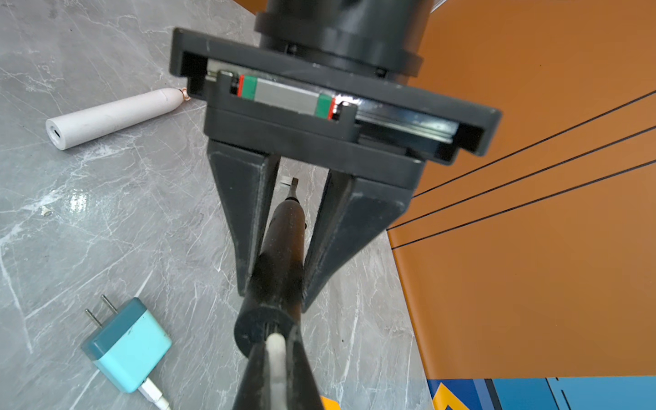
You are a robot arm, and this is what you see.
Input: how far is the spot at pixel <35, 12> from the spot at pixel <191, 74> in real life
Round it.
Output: Roughly 30 cm in a straight line.
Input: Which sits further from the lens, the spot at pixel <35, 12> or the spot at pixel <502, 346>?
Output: The more distant is the spot at pixel <502, 346>.
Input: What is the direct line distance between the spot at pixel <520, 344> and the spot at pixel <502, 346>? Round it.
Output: Around 2 cm, point to point.
